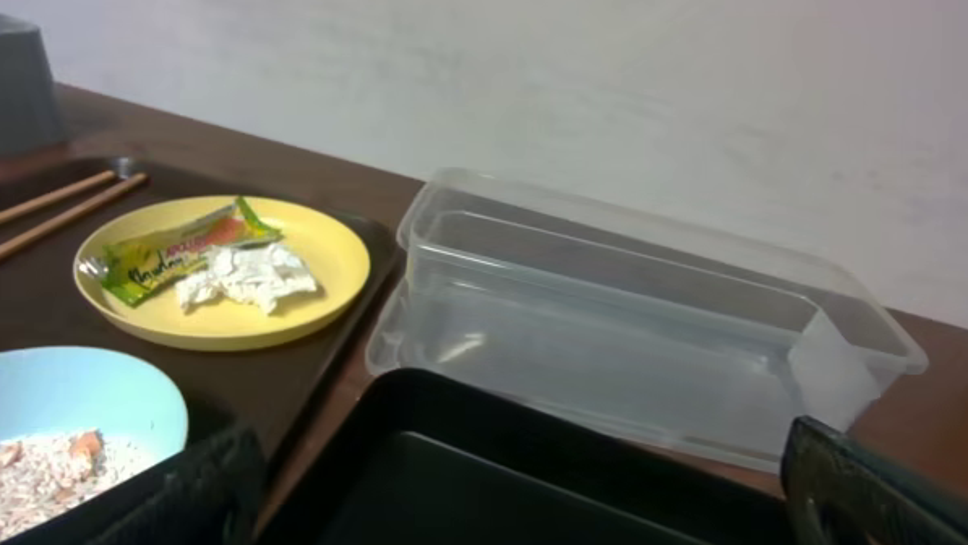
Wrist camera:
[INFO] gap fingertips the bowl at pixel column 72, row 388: 25 centimeters.
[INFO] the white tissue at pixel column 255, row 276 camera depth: 35 centimeters.
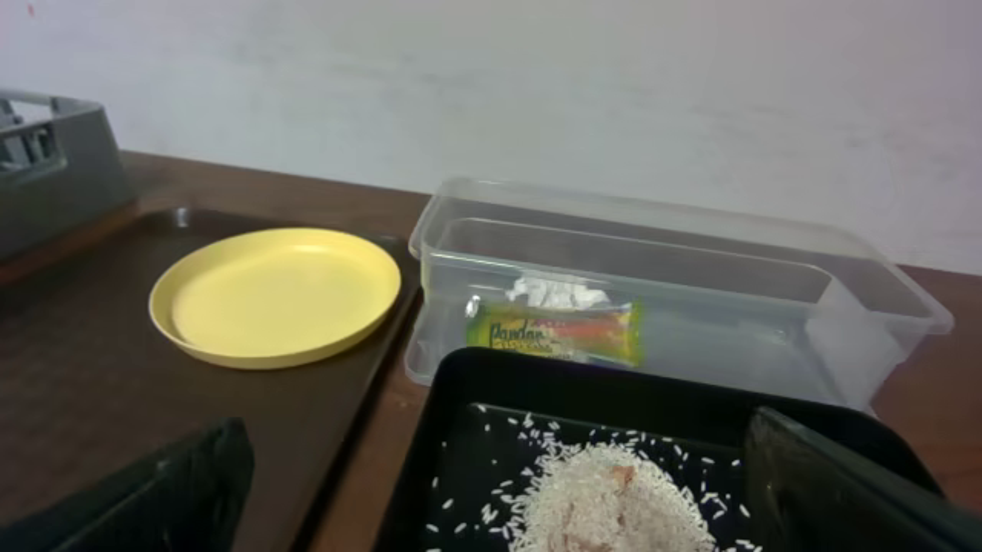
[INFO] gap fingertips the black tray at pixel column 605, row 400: 23 centimeters.
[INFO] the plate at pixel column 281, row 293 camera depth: 41 centimeters.
